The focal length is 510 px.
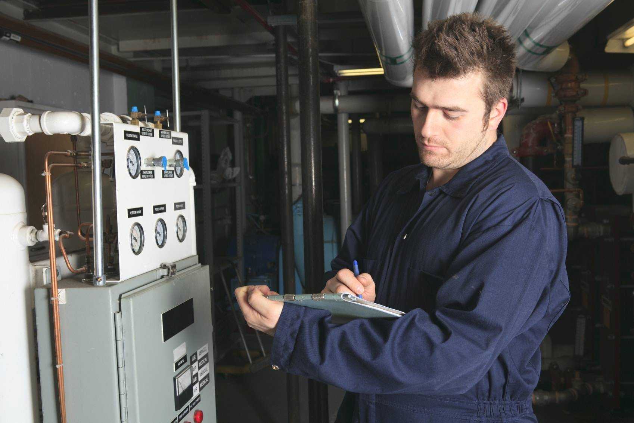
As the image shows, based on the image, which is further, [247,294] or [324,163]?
[324,163]

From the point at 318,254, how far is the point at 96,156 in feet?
4.29

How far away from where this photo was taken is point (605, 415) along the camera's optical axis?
3.34m

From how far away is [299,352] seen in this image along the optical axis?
996mm

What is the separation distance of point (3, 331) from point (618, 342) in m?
3.35

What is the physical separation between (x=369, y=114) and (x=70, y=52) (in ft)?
14.9

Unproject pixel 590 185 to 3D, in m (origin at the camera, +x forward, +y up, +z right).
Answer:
(4.88, 0.25, 2.63)

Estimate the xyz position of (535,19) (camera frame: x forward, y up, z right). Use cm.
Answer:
(218, 82, 94)

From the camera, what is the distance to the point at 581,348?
11.8 ft

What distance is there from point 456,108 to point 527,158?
296cm

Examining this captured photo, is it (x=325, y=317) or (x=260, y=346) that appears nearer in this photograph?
(x=325, y=317)

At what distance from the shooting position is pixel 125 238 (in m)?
1.34

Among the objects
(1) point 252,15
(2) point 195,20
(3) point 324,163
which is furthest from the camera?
(3) point 324,163

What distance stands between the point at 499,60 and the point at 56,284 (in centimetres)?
118

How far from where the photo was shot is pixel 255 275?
5059 millimetres

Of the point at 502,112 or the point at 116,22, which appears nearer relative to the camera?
the point at 502,112

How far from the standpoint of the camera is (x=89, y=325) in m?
1.27

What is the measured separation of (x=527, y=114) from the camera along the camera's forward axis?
3.98 meters

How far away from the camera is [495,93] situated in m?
1.10

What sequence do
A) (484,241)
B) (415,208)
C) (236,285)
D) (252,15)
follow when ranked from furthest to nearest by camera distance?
(236,285)
(252,15)
(415,208)
(484,241)

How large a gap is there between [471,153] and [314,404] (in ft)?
5.14

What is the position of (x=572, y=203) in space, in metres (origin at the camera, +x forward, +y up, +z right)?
(3.46, 0.05, 1.74)

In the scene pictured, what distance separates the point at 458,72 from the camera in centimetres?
106
